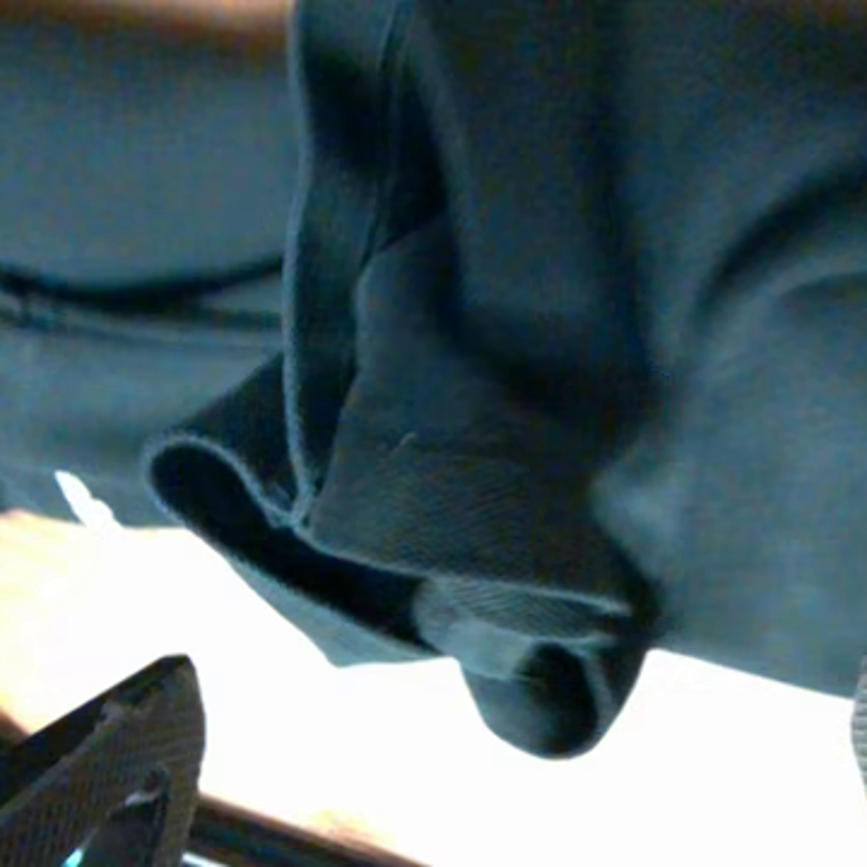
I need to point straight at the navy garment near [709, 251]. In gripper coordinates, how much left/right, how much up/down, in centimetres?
Right by 3.6 centimetres, up by 4.0 centimetres
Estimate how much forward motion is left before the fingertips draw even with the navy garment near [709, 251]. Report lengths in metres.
Roughly 0.080 metres
